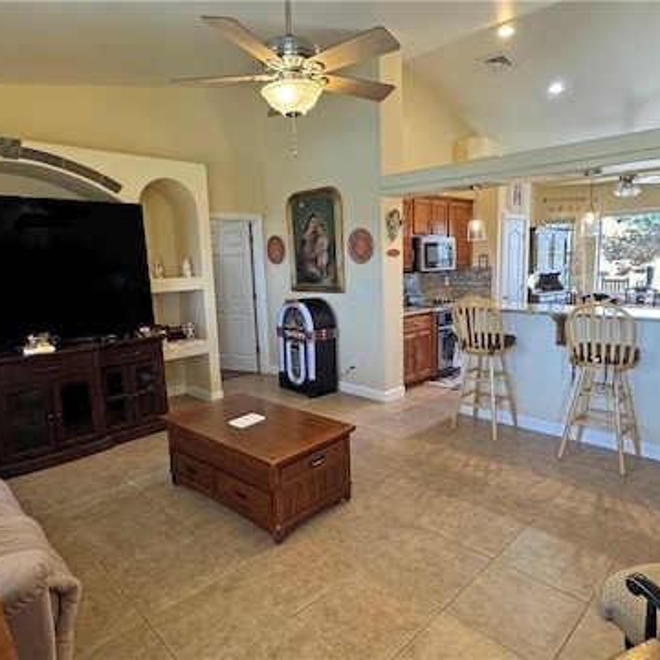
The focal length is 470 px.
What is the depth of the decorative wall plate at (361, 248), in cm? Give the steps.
Opposite edges: (361, 227), (361, 264)
Actual span ≈ 38.0 cm
Span in the image = 264 − 227 = 37 px
Depth = focal length × actual span ÷ span in the image = 470 × 38.0 ÷ 37 = 482.7 cm
